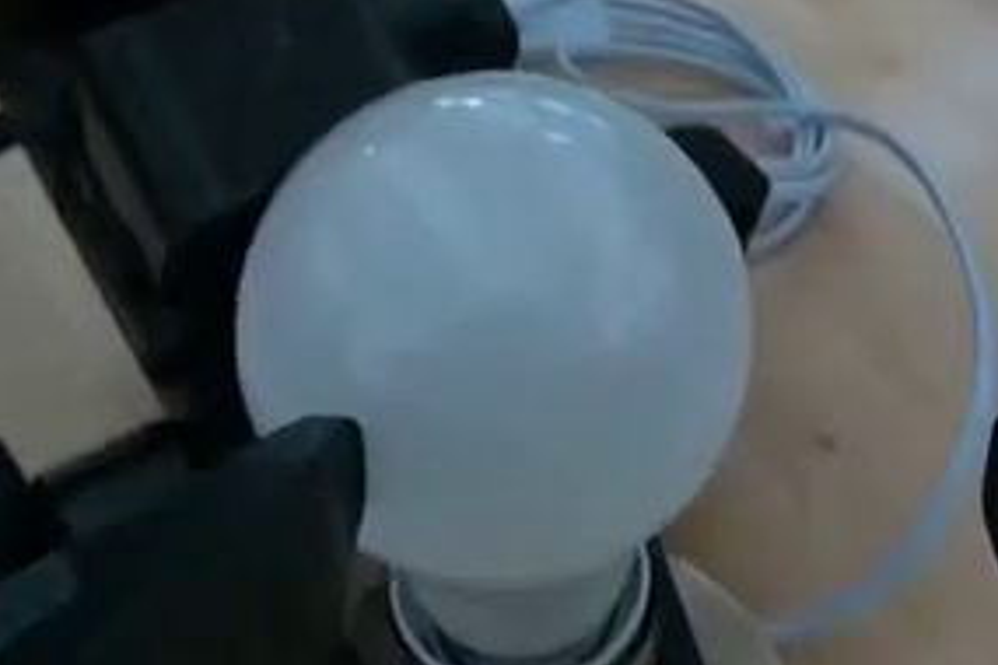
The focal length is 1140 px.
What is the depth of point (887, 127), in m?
0.35
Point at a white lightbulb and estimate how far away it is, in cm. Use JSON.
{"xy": [495, 271], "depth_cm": 11.2}
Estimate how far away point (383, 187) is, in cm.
11.7
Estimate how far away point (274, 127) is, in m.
0.16
